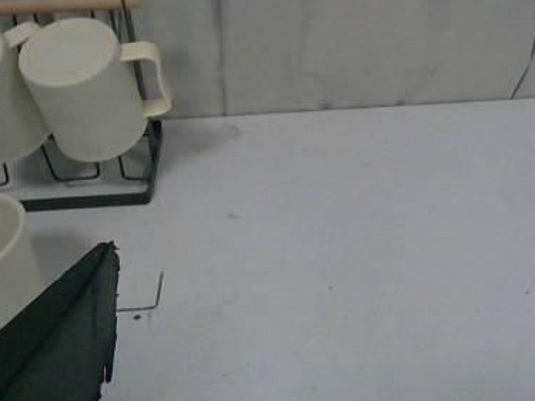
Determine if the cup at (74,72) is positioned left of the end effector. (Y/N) Y.
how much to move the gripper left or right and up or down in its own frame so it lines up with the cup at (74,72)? Left: 16.1 cm, down: 11.1 cm.
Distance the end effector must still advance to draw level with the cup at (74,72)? Around 30.4 cm.
